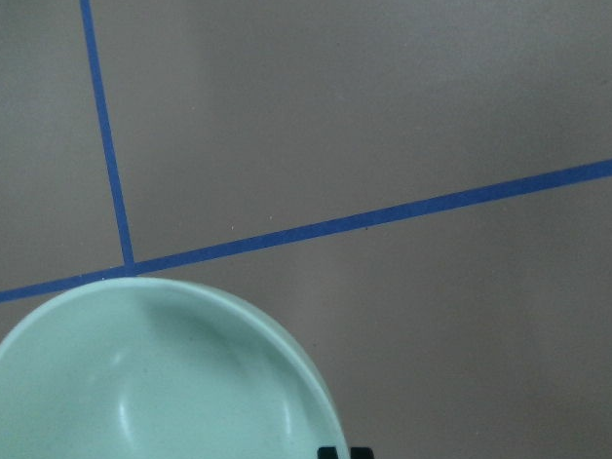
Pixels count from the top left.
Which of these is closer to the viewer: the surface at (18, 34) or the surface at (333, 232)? The surface at (333, 232)
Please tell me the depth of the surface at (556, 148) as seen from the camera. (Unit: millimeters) 279 millimetres
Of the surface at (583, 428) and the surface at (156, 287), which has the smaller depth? The surface at (156, 287)
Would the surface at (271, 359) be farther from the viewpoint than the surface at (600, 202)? No
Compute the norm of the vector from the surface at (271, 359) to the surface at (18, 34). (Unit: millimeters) 413 millimetres
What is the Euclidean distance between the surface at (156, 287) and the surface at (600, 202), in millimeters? 259 millimetres
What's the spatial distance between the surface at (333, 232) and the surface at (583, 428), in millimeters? 197 millimetres
